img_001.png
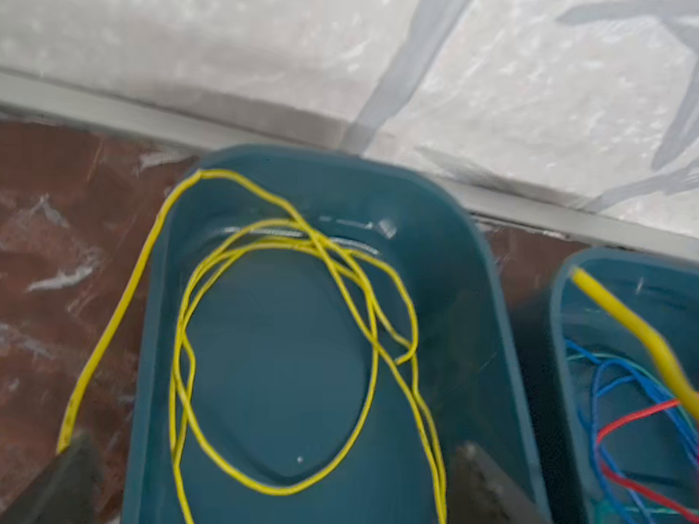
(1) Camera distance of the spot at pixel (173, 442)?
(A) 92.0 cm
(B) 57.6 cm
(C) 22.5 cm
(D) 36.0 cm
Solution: C
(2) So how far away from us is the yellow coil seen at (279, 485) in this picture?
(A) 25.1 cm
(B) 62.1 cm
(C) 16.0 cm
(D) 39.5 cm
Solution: A
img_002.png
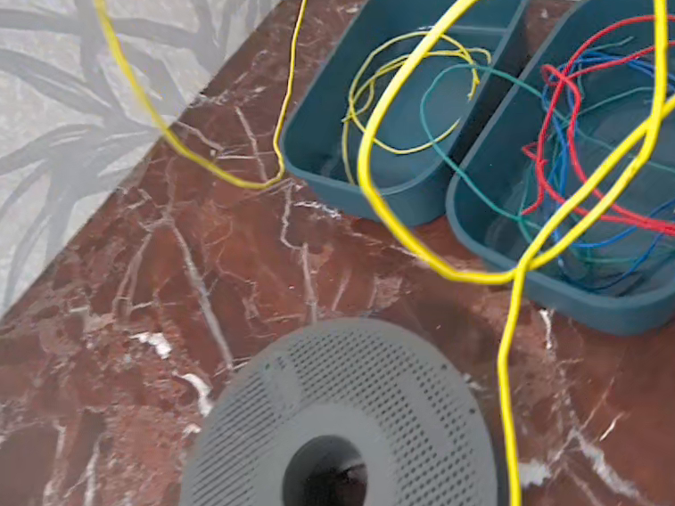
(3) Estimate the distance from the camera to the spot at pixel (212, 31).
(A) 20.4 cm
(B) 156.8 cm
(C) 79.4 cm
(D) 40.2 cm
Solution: C
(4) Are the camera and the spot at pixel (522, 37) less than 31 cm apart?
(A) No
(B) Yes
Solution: A
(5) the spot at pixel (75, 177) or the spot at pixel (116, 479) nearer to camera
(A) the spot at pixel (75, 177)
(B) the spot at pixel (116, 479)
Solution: B
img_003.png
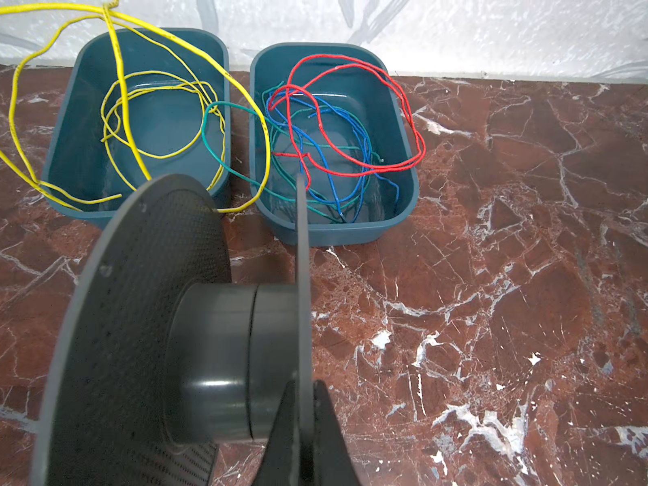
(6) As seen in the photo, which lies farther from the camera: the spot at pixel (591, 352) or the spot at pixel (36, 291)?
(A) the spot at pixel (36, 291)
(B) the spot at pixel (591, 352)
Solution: B
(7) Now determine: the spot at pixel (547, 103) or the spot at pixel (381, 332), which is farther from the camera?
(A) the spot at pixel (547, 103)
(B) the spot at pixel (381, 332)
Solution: A
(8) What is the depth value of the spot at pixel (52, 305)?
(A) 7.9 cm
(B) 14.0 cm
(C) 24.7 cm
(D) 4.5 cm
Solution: C
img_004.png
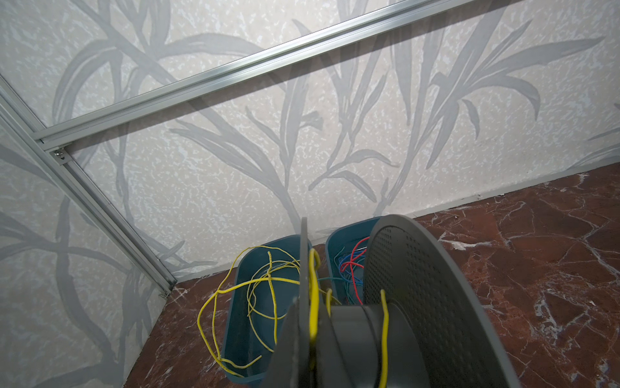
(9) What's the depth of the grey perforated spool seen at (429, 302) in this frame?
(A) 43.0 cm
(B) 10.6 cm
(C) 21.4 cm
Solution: B
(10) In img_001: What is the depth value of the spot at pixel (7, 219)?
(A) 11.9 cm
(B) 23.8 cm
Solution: B
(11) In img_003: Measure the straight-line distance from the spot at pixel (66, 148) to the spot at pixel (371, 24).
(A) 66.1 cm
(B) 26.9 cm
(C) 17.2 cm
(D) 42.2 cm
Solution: D
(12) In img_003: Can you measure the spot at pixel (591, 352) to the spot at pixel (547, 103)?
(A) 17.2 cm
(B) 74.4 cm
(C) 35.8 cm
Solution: C
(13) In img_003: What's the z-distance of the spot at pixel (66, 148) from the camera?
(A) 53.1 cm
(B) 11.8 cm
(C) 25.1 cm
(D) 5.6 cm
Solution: C
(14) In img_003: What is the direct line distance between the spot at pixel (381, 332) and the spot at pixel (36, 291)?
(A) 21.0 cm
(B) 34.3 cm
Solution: B
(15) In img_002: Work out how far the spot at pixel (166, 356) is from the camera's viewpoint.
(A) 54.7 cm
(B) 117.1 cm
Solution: A
